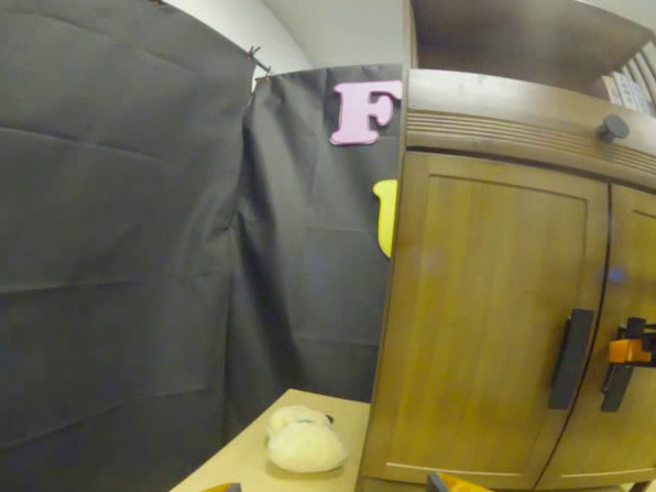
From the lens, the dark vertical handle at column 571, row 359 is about 374 mm away.
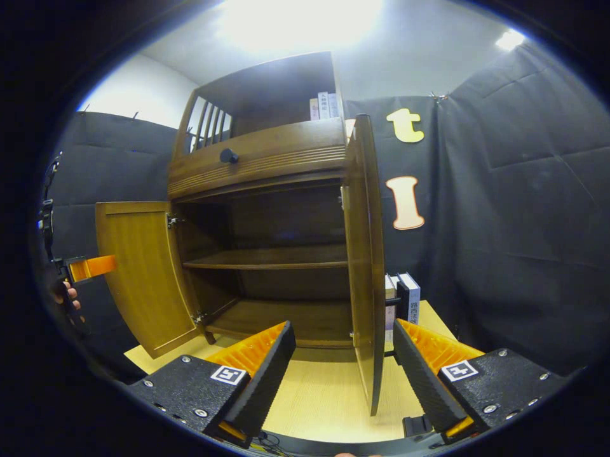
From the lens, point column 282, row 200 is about 764 mm away.
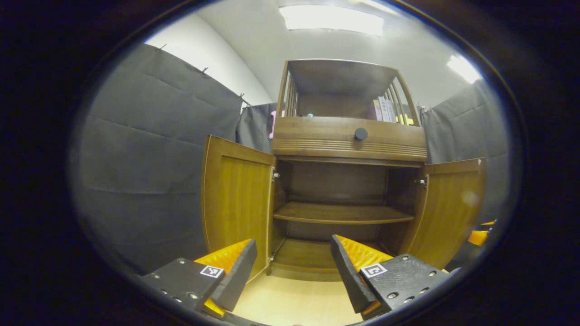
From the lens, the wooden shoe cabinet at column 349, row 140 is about 363 mm away.
